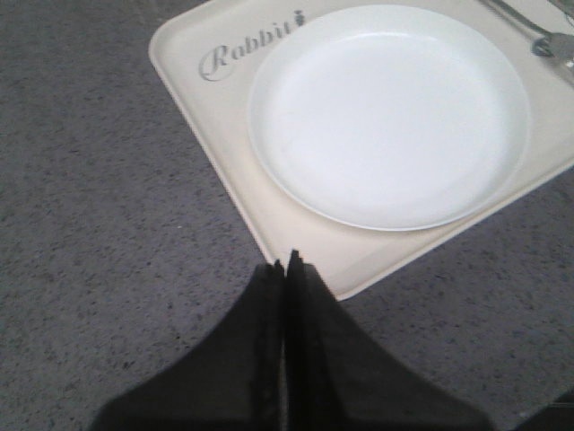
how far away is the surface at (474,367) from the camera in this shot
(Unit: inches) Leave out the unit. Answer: 9
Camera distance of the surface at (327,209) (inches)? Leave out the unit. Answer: 11
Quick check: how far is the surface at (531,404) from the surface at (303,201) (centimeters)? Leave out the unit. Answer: 16
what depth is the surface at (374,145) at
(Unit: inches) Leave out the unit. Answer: 12
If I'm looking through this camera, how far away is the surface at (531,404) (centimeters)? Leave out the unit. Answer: 23
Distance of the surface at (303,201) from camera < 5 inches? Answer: No
